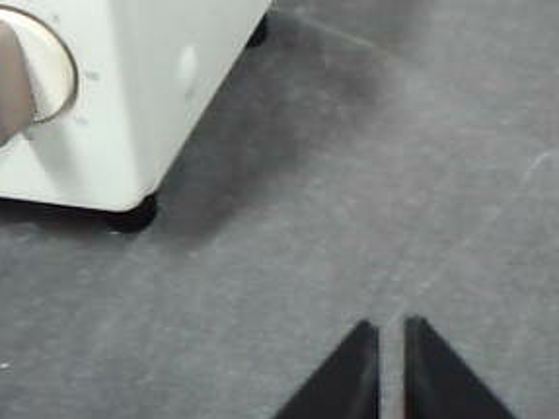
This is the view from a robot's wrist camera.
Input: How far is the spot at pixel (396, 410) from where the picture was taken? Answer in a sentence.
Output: The range from the camera to the spot at pixel (396, 410) is 26.2 cm.
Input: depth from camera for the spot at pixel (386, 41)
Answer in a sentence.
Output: The spot at pixel (386, 41) appears at a camera distance of 43.6 cm.
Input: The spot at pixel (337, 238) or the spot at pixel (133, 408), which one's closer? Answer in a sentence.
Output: Between the spot at pixel (133, 408) and the spot at pixel (337, 238), the one closer to the camera is the spot at pixel (133, 408).
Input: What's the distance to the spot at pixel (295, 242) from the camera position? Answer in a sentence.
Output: The picture puts the spot at pixel (295, 242) at a depth of 32.0 cm.
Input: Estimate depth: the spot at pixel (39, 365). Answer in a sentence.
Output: The spot at pixel (39, 365) sits 28.2 cm from the camera.
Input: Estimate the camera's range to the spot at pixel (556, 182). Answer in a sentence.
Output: In this image, the depth of the spot at pixel (556, 182) is roughly 34.2 cm.
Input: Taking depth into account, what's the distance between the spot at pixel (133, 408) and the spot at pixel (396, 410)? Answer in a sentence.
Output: The distance from the spot at pixel (133, 408) to the spot at pixel (396, 410) is 7.6 cm.
